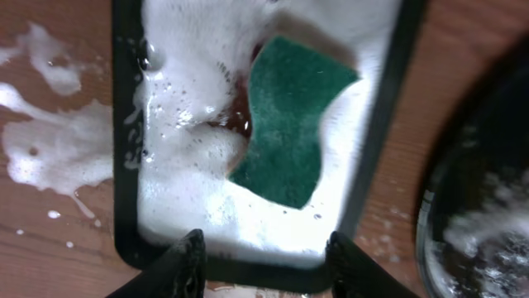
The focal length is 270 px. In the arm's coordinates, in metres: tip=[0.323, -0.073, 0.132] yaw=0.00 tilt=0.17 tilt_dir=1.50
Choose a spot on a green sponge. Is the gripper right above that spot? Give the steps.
Green sponge: pixel (288, 124)
Spot straight below the gripper: (263, 152)
Offset right in the image ≈ 0.017 m
Offset up in the image ≈ 0.021 m
Image right, in the arm's axes = (cos(yaw), sin(yaw)) = (cos(0.00), sin(0.00)) = (1.000, 0.000)
Image up, in the arm's axes = (-sin(yaw), cos(yaw)) = (0.000, 1.000)
Move = offset right · image right + offset up · image up = 0.017 · (1.000, 0.000) + 0.021 · (0.000, 1.000) = (0.017, 0.021) m
New position = tip + move = (0.323, -0.073) + (0.017, 0.021) = (0.340, -0.052) m
Length of the move = √(0.017² + 0.021²) = 0.027 m
Lined up (within 0.02 m)? 0.027 ≥ 0.02, so no
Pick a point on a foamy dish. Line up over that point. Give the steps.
Foamy dish: pixel (124, 165)
Spot straight below the gripper: (263, 152)
Offset right in the image ≈ -0.112 m
Offset up in the image ≈ -0.016 m
Image right, in the arm's axes = (cos(yaw), sin(yaw)) = (cos(0.00), sin(0.00)) = (1.000, 0.000)
Image up, in the arm's axes = (-sin(yaw), cos(yaw)) = (0.000, 1.000)
Move = offset right · image right + offset up · image up = -0.112 · (1.000, 0.000) + (-0.016) · (0.000, 1.000) = (-0.112, -0.016) m
New position = tip + move = (0.323, -0.073) + (-0.112, -0.016) = (0.211, -0.089) m
Length of the move = √((-0.112)² + (-0.016)²) = 0.113 m
Already lined up (within 0.02 m)? 0.113 ≥ 0.02, so no
